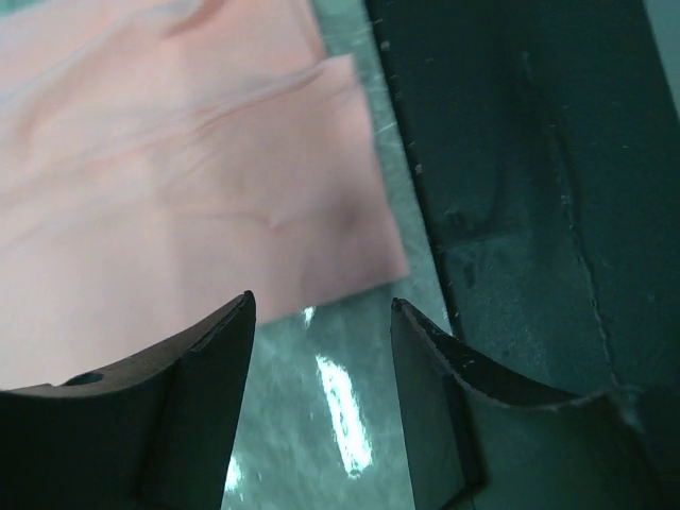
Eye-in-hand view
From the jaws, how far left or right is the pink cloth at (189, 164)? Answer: Seen from the wrist camera, the pink cloth is offset from the fingertips by 7.5 cm left.
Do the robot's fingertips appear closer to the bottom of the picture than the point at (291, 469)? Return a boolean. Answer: False.
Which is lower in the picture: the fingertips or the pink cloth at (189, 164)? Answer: In the picture, the fingertips appear lower than the pink cloth at (189, 164).
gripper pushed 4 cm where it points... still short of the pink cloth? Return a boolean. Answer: True
